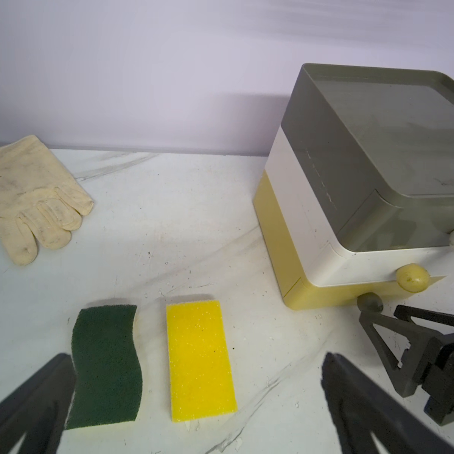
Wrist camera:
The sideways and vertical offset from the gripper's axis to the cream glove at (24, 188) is 28.7 cm to the left and 5.3 cm down.
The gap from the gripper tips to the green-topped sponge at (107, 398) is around 22.1 cm.
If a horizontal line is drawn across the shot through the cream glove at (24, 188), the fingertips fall below it.
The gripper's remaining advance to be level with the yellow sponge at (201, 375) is 11.7 cm.
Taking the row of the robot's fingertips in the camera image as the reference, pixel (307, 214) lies above it.
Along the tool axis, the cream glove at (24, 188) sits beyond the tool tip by 33.3 cm.
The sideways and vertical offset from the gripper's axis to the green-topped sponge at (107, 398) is 9.4 cm to the left and 17.7 cm down.
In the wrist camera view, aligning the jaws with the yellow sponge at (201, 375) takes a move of 0.0 cm to the left and 17.9 cm down.
